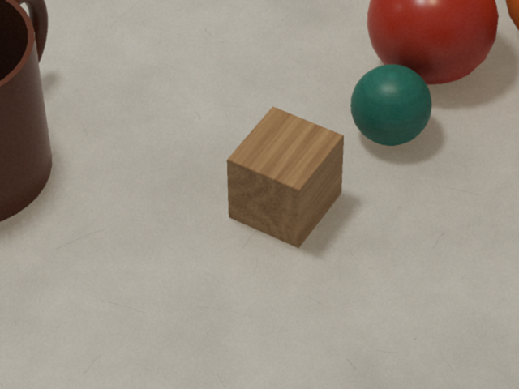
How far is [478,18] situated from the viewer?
34.00 inches

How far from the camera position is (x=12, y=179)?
32.41 inches

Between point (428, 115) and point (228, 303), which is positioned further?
point (428, 115)

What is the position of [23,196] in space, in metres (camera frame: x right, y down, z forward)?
(-0.121, 0.001, 0.837)

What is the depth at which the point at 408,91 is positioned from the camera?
84.4 cm

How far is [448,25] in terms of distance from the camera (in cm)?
85.7

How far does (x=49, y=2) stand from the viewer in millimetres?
955

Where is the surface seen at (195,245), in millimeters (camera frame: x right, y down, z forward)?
(-32, 26, 826)

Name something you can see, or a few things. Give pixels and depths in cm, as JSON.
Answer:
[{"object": "block", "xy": [285, 176], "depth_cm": 79.8}]

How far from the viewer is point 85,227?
2.737 feet

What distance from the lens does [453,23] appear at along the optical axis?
85.8 centimetres

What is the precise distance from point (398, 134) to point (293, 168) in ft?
0.247

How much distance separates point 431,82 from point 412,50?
0.088ft

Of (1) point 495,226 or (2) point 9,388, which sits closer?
(2) point 9,388

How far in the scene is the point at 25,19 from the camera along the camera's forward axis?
0.812 meters

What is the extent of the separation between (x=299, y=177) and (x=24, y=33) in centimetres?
15.7

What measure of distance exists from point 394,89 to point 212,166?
104mm
